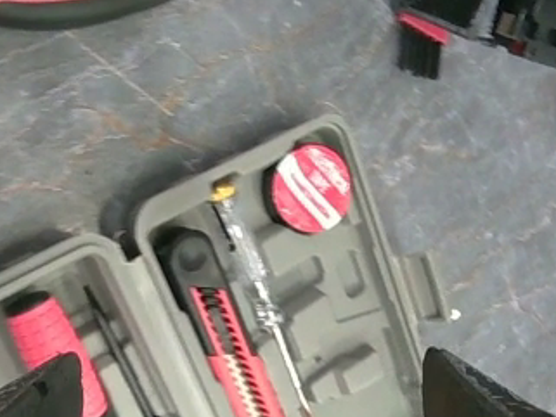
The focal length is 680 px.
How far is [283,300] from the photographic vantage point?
32.8cm

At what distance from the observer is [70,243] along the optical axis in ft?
0.859

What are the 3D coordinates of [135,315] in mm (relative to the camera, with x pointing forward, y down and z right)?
(275, 44, -58)

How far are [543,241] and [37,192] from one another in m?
0.333

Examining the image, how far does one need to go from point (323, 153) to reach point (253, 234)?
0.052 meters

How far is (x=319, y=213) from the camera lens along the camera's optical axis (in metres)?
0.329

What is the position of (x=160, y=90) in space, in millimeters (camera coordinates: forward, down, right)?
(307, -52, -52)

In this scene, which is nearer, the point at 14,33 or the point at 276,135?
the point at 14,33

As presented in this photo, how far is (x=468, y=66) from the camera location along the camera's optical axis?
0.417m

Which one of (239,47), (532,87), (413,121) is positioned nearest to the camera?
(239,47)

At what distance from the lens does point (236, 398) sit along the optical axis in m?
0.305

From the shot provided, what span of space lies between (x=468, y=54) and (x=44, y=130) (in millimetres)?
257

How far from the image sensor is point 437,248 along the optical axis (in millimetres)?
405

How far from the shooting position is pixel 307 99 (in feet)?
1.154

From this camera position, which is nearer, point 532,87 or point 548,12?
point 548,12

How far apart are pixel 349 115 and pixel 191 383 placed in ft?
0.541

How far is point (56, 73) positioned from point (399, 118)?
0.190 meters

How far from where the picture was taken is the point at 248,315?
12.33 inches

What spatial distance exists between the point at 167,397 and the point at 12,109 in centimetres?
13.5

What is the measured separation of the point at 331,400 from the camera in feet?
1.149

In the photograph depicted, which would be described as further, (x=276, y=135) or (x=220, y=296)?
(x=276, y=135)

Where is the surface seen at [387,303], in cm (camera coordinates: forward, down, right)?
(36.2, 5.1, 5.8)

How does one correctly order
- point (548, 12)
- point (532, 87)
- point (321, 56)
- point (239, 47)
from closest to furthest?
point (548, 12)
point (239, 47)
point (321, 56)
point (532, 87)
